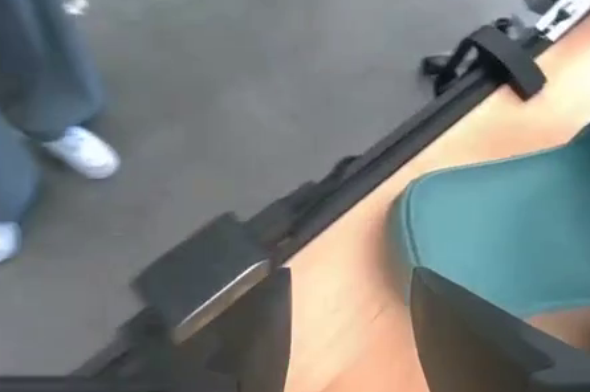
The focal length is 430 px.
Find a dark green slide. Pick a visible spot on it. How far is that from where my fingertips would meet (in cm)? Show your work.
Where the fingertips would meet: at (358, 281), depth ≈ 10.9 cm
Dark green slide: at (572, 225), depth ≈ 23.7 cm
Ahead = object depth − fingertip depth = 23.7 − 10.9 = 12.8 cm
Right of the fingertips ≈ 13.1 cm
Down from the fingertips ≈ -0.9 cm
Straight-line distance = √(ahead² + right² + down²) = √(12.8² + 13.1² + (-0.9)²) = 18.3 cm
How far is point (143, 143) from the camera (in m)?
1.212
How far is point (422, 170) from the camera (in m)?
0.264
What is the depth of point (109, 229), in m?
1.106
